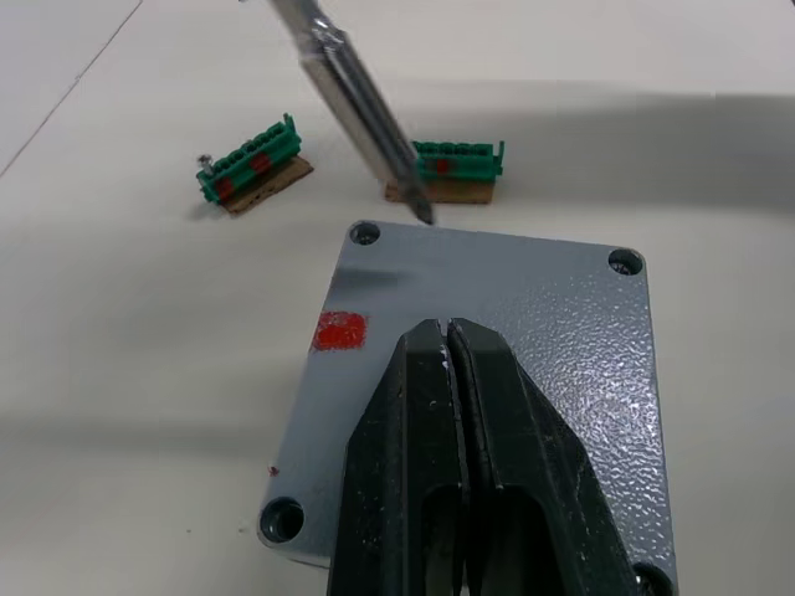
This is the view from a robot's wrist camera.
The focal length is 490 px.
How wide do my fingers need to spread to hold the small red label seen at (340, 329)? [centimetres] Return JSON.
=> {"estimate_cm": 1.1}
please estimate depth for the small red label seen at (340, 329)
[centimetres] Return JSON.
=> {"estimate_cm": 10.5}
